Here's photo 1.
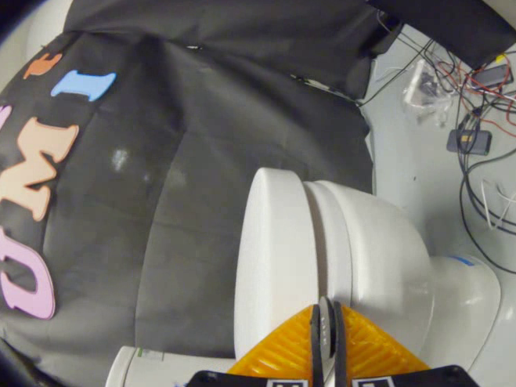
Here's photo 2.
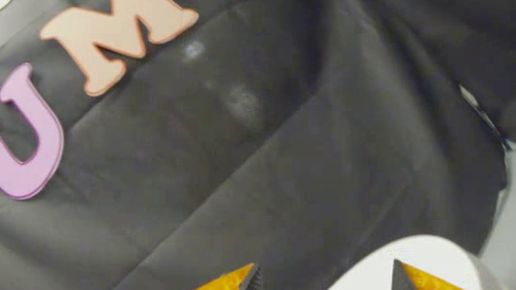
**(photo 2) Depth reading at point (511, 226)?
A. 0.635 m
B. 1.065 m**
A.

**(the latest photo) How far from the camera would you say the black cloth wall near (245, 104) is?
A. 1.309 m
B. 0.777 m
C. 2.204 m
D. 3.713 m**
B.

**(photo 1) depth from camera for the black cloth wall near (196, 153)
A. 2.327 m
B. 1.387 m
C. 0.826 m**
C.

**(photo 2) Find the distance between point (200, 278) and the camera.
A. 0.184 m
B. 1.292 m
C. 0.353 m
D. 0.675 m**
D.

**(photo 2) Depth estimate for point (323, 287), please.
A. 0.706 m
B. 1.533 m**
A.

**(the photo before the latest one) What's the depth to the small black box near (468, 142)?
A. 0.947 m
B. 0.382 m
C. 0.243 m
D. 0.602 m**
B.

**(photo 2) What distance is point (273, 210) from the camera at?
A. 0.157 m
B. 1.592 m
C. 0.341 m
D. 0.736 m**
D.

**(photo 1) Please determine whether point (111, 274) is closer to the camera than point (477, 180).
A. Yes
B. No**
B.

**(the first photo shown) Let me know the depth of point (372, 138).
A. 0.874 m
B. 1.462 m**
A.

